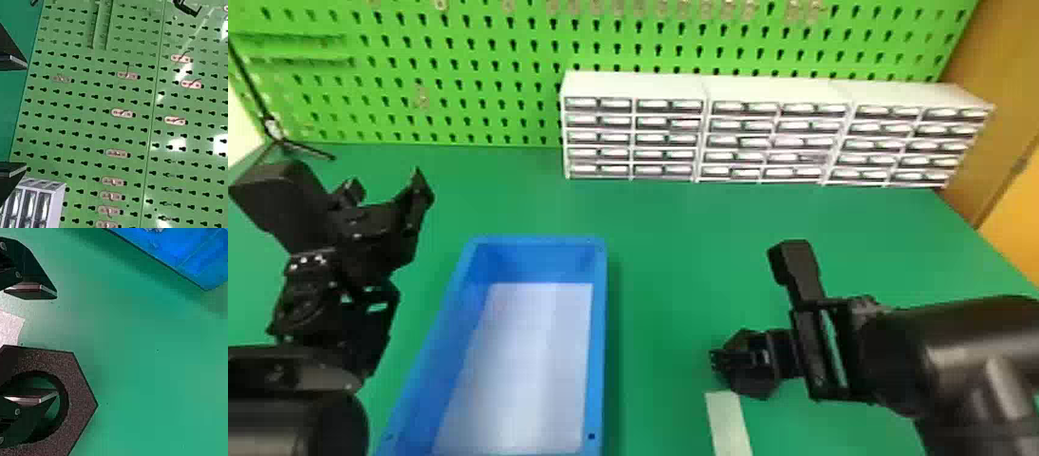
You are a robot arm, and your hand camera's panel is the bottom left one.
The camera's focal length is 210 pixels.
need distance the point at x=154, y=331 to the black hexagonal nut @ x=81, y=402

5.7 inches.

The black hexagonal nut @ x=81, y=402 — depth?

6.6 inches.

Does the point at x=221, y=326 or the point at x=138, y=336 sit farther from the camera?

The point at x=221, y=326.

